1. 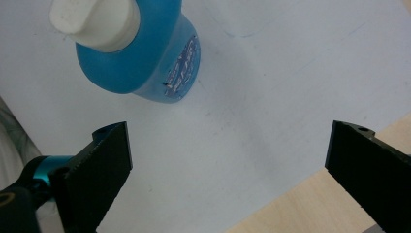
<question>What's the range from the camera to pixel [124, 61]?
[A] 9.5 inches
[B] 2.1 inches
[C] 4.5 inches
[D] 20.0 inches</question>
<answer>C</answer>
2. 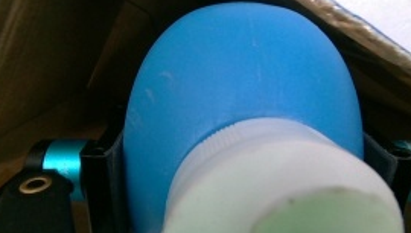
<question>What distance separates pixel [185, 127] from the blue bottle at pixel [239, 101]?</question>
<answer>0.6 inches.</answer>
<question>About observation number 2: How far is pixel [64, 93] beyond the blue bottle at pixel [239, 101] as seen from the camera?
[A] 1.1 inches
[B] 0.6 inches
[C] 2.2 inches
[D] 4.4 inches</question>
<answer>D</answer>
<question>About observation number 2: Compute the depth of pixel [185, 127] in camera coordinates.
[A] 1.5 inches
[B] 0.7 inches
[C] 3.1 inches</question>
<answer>C</answer>
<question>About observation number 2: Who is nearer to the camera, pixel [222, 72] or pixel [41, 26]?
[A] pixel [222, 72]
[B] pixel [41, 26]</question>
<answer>A</answer>
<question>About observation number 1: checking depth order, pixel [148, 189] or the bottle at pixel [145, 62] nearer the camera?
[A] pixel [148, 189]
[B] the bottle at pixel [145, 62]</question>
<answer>B</answer>
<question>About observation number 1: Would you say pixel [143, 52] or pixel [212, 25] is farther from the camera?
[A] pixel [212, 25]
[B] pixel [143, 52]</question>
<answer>A</answer>
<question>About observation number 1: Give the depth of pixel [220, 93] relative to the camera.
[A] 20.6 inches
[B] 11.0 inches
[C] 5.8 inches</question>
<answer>B</answer>
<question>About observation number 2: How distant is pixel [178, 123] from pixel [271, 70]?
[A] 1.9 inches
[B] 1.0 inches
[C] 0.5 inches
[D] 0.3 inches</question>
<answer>B</answer>
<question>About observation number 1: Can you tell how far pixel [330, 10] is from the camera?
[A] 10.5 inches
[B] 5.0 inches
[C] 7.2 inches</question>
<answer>A</answer>
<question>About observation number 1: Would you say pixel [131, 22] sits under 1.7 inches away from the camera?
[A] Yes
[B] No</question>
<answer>B</answer>
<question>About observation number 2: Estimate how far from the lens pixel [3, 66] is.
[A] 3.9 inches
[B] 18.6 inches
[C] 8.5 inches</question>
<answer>A</answer>
